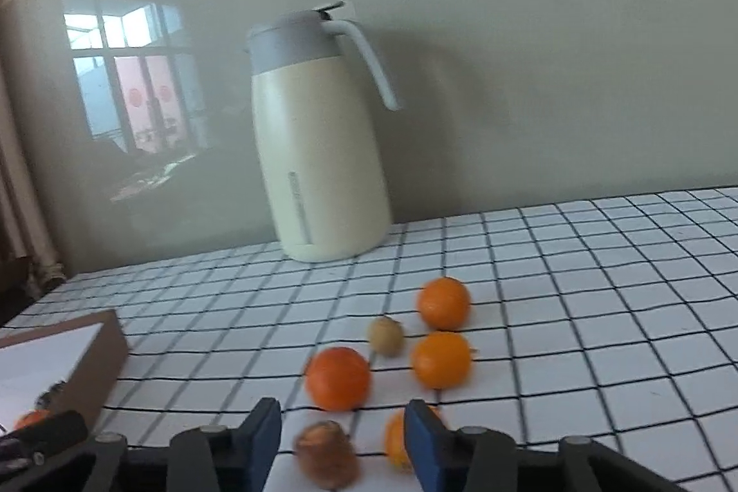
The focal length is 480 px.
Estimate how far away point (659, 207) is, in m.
0.465
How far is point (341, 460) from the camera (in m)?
0.219
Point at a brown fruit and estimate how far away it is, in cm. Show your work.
Position in the image: (325, 454)
Edge pixels: (299, 470), (352, 445)
Span in the image = sqrt((352 - 299)^2 + (470 - 445)^2) = 59 px
Actual span ≈ 2.8 cm
Distance = focal length * actual span / span in the image = 480 * 2.8 / 59 = 22.8 cm
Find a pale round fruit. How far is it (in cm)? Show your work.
Position in the image: (386, 335)
Edge pixels: (386, 315), (386, 357)
Span in the image = 357 - 315 = 42 px
Actual span ≈ 2.8 cm
Distance = focal length * actual span / span in the image = 480 * 2.8 / 42 = 32.0 cm
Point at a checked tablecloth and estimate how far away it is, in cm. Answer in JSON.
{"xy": [611, 309], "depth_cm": 31.2}
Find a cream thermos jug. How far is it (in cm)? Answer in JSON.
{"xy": [318, 141], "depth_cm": 47.5}
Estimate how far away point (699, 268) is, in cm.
32.7
